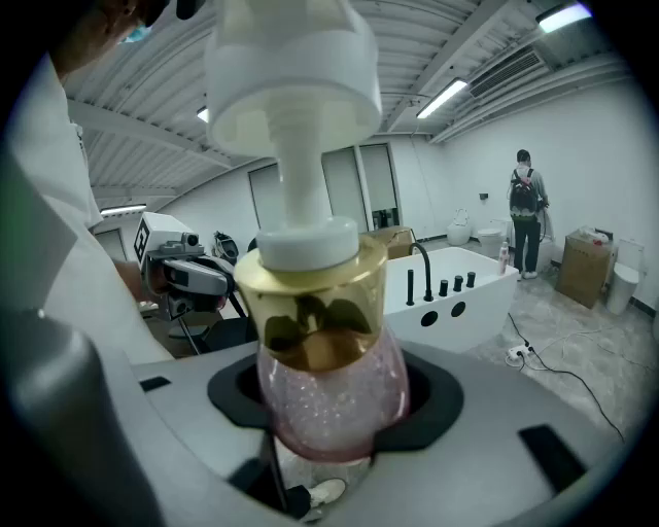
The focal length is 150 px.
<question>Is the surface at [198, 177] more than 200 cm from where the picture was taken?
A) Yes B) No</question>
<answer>A</answer>
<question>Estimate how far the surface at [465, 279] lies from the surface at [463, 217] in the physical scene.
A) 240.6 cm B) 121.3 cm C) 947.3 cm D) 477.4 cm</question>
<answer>A</answer>
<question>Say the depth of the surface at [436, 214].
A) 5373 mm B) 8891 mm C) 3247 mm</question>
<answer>C</answer>
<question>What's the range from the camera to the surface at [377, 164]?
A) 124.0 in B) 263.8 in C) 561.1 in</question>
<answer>A</answer>
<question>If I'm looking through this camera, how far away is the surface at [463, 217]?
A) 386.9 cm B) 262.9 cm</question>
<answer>B</answer>
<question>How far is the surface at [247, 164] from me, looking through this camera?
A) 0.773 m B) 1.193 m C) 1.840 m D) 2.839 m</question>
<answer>D</answer>
